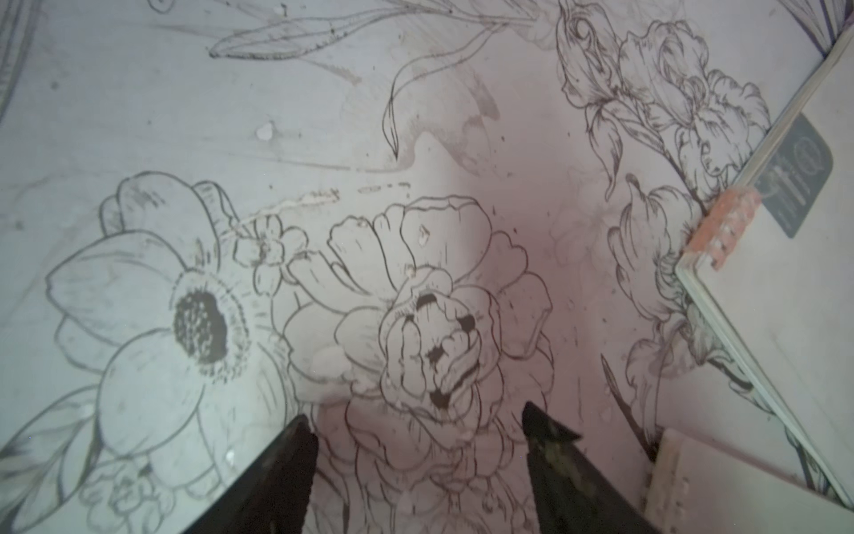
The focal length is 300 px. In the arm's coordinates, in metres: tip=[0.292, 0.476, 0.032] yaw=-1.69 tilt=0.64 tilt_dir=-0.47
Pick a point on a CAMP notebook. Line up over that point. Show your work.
CAMP notebook: pixel (772, 288)
Where the gripper would land: (409, 414)
Offset right in the picture ≈ 0.182 m
Offset up in the picture ≈ 0.046 m
Picture right, in the arm's axes = (cos(yaw), sin(yaw)) = (cos(-1.69), sin(-1.69)) = (-0.119, -0.993)
Picture up, in the arm's axes = (-sin(yaw), cos(yaw)) = (0.993, -0.119)
Move = offset right × picture right + offset up × picture up = 0.182 × (-0.119, -0.993) + 0.046 × (0.993, -0.119) = (0.024, -0.186) m
New position = tip + move = (0.292, 0.476) + (0.024, -0.186) = (0.316, 0.290) m
Distance to move = √(0.024² + (-0.186)²) = 0.188 m
Lined up before the move (within 0.02 m)? 0.188 ≥ 0.02, so no
